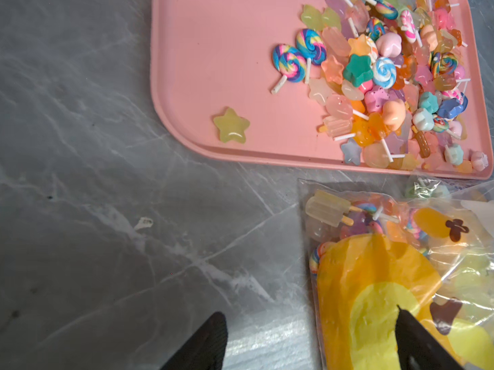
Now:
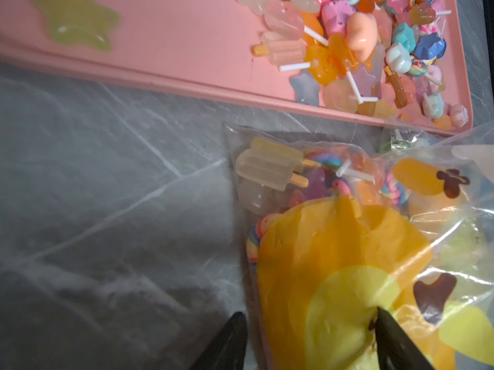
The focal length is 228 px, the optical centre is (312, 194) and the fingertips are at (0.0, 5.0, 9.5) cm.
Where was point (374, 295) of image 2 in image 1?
[398, 301]
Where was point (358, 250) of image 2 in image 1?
[387, 272]
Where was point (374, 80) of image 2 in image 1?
[402, 142]
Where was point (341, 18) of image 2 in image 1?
[378, 102]
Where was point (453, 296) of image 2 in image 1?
[460, 315]
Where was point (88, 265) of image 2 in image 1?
[227, 266]
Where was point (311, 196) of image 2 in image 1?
[355, 232]
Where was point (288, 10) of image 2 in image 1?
[343, 102]
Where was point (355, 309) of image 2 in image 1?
[384, 310]
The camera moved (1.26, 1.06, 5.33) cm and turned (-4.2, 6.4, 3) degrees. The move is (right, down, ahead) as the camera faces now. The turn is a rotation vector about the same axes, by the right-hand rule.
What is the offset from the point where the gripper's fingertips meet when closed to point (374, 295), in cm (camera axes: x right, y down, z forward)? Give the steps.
In image 1: (398, 301)
Lens distortion: small, but non-square pixels can throw off triangulation
Depth by eye: about 8.9 cm
Right of the camera: about 2.4 cm
Down from the camera: about 3.7 cm
From the fingertips = (right, down, depth) - fingertips = (2.4, 3.7, 8.9) - (0.0, 5.0, 9.5) = (2.4, -1.3, -0.6) cm
Between the fingers? maybe
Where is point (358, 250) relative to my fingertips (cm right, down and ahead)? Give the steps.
In image 1: (387, 272)
Lens distortion: small
Without the rotation = (387, 272) rotated by (4.2, -6.4, -3) degrees = (362, 249)
Disparity in x = 362 - 358 = 4 px, too small to triangulate
Depth by eye: about 9.1 cm
Right of the camera = (x - centre x) * depth / focal length = (358 - 312) * 9.1 / 228 = 1.8 cm
Down from the camera = (y - centre y) * depth / focal length = (250 - 194) * 9.1 / 228 = 2.2 cm
From the fingertips = (right, down, depth) - fingertips = (1.8, 2.2, 9.1) - (0.0, 5.0, 9.5) = (1.8, -2.8, -0.4) cm
Between the fingers? no
